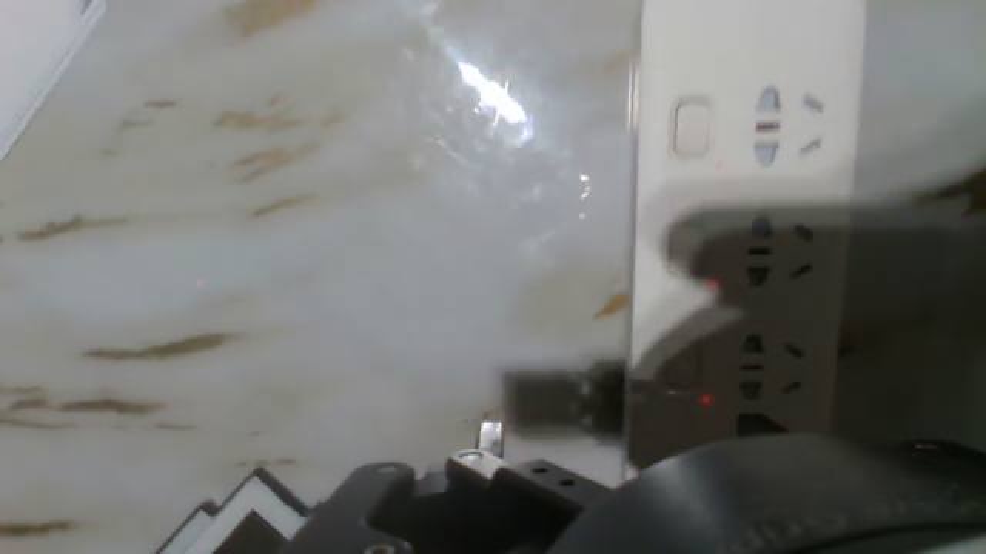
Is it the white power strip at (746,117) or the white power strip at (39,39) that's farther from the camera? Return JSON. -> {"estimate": "white power strip at (39,39)"}
